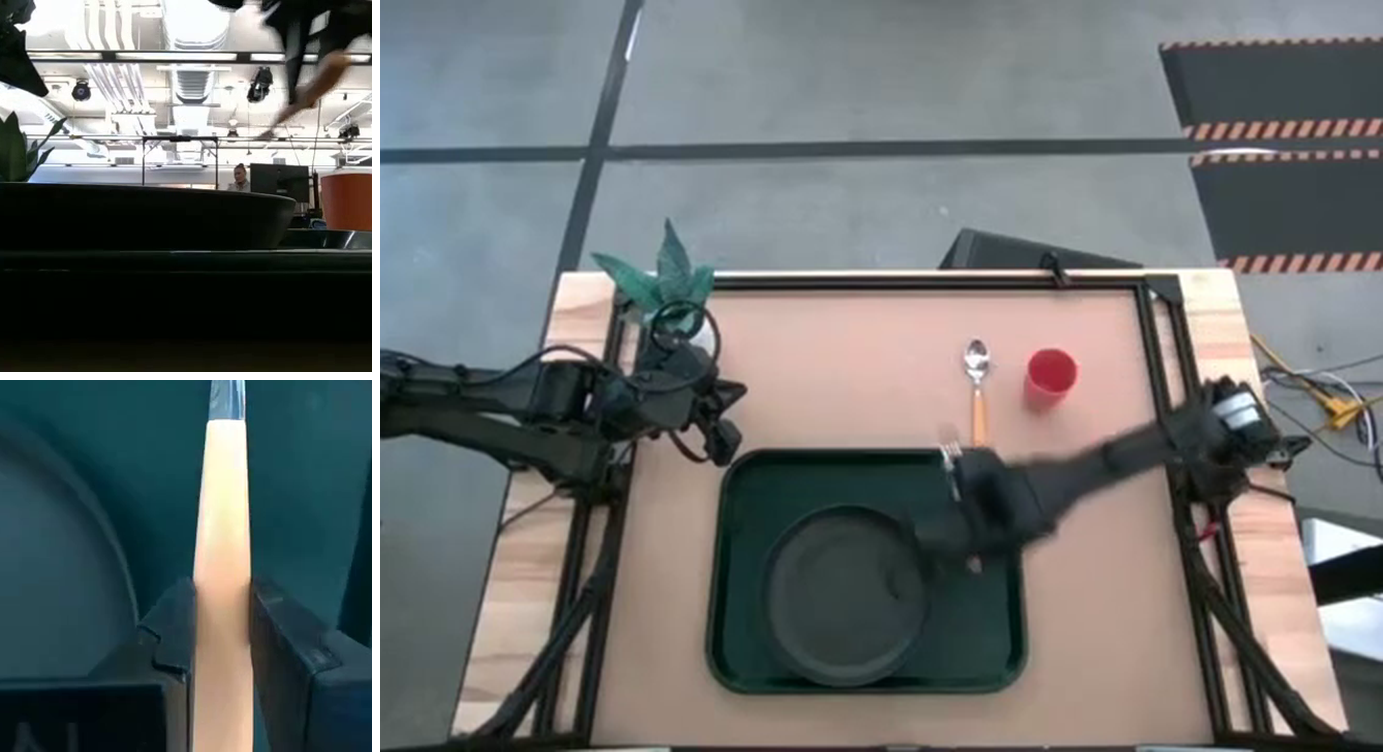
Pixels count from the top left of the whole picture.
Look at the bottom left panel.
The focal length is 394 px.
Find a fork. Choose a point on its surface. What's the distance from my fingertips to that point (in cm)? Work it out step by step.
Where the fingertips would meet: pixel (232, 599), depth ≈ 10.9 cm
Fork: pixel (221, 545), depth ≈ 10.2 cm
Forward = object depth - fingertip depth = 10.2 - 10.9 = -0.7 cm
Right of the fingertips ≈ -0.4 cm
Down from the fingertips ≈ -1.5 cm
Total distance = √(forward² + right² + down²) = √((-0.7)² + (-0.4)² + (-1.5)²) = 1.7 cm
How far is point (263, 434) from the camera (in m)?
0.211
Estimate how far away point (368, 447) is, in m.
0.201
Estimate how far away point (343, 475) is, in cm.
20.4
